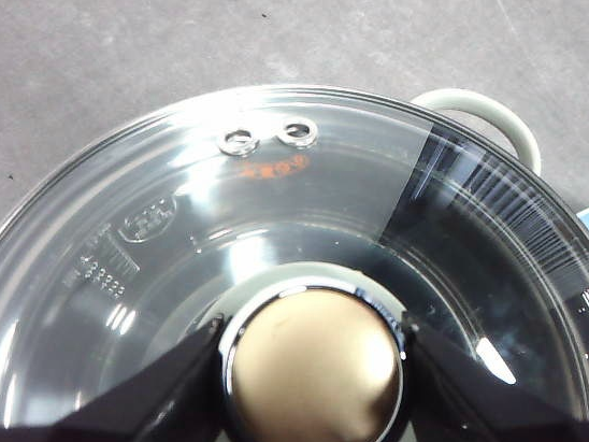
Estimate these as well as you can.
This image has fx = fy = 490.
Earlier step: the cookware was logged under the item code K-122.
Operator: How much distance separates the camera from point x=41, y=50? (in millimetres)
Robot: Approx. 390 millimetres.
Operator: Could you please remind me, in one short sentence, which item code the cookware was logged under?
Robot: The cookware was logged under item code K-122.
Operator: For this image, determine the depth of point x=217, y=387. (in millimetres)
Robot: Approx. 108 millimetres.
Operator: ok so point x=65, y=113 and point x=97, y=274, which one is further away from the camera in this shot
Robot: Point x=65, y=113.
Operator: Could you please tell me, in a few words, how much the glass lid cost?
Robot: Can't tell from the photo.
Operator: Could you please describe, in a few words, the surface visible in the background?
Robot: A plain grey surface.
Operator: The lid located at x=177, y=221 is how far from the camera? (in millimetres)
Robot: Approx. 206 millimetres.
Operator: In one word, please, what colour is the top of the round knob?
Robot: Gold
